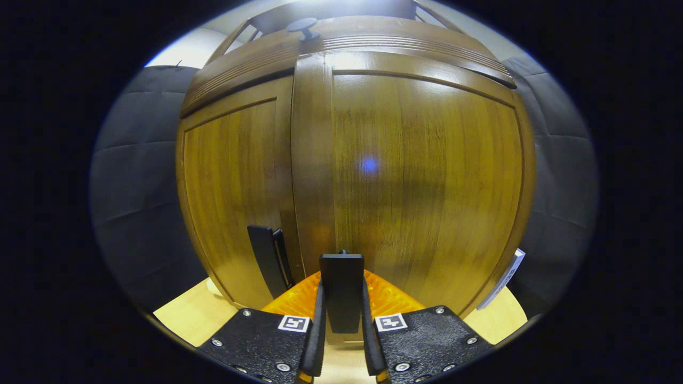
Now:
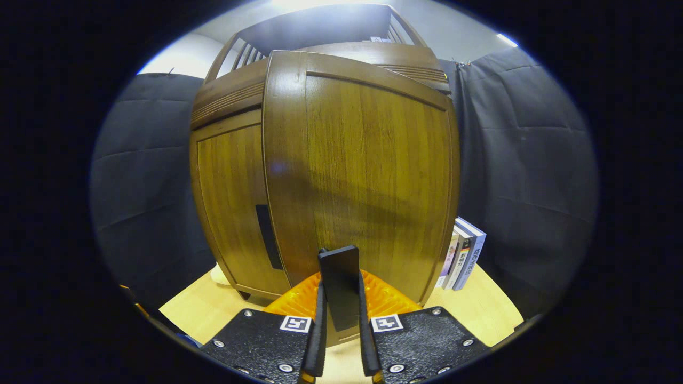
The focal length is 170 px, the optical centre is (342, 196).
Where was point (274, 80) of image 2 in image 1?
moved
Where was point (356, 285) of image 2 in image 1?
on the gripper
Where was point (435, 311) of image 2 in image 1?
on the gripper
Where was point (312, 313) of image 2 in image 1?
on the gripper
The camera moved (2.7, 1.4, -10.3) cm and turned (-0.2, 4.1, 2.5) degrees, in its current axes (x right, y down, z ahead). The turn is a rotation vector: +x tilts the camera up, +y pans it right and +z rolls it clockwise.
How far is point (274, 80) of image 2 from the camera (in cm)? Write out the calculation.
Match in image 1: it moved, so can't triangulate
Depth by eye: about 10.2 cm
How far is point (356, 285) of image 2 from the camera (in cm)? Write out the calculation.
Match in image 1: it moves with the camera, so can't triangulate
Depth by eye: about 11.5 cm
